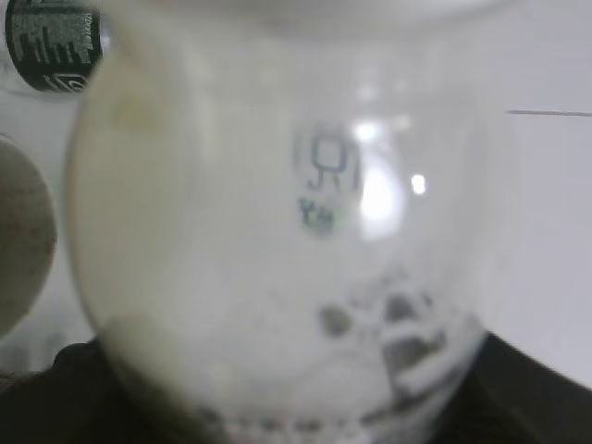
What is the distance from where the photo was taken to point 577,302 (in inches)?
13.30

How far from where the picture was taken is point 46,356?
29.4 centimetres

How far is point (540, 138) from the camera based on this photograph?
35.3 centimetres

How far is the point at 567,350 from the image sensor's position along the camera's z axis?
33.6 centimetres

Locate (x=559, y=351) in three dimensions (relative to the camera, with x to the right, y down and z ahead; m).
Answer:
(0.193, 0.108, 0.338)

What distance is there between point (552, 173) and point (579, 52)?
0.098 m

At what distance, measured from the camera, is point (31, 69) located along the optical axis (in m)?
0.242

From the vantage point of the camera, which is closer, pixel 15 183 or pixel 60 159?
pixel 15 183

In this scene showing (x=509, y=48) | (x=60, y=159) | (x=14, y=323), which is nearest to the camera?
(x=14, y=323)

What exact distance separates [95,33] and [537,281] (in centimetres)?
33.8

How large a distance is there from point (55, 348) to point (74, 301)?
0.110ft

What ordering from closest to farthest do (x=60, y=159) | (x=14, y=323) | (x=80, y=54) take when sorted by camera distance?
1. (x=14, y=323)
2. (x=80, y=54)
3. (x=60, y=159)

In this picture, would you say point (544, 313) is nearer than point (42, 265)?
No

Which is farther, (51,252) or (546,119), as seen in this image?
(546,119)

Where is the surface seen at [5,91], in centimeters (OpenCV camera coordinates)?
(-16.8, -6.5, 26.2)

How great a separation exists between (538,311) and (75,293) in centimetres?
33.9

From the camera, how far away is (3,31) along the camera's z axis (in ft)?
0.772

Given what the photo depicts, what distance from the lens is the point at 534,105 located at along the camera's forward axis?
1.173ft

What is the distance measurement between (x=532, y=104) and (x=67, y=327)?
1.246ft

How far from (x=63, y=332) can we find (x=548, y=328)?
1.134ft

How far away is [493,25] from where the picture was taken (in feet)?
1.213

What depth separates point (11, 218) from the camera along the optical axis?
18.8cm

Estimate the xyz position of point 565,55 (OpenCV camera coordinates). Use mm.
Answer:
(209, -117, 357)
